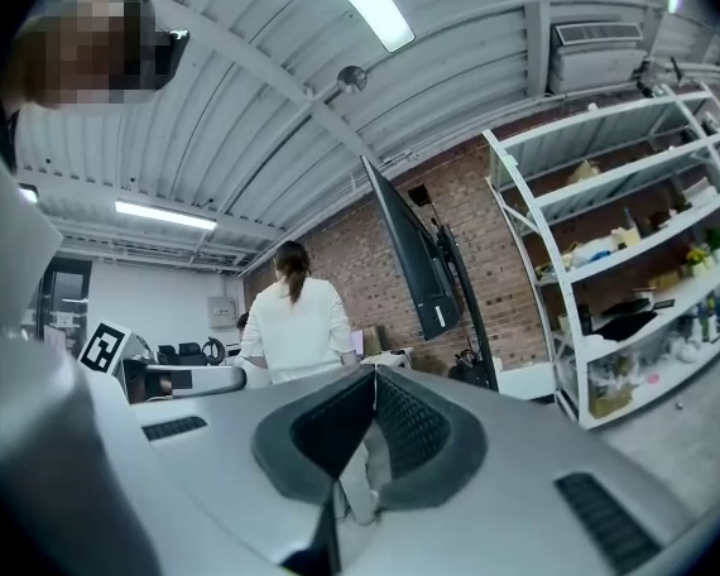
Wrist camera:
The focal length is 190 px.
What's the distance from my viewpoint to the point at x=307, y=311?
83.9 centimeters

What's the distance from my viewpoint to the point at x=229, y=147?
137.5 centimeters

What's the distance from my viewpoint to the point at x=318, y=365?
83.4 centimeters

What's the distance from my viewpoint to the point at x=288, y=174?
198.0 centimeters

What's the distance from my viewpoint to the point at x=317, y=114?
116.7 centimeters

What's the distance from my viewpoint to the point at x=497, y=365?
130.4 centimeters

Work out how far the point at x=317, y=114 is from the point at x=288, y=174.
95.6 centimeters

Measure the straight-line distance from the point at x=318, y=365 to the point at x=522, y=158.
176.3 centimeters

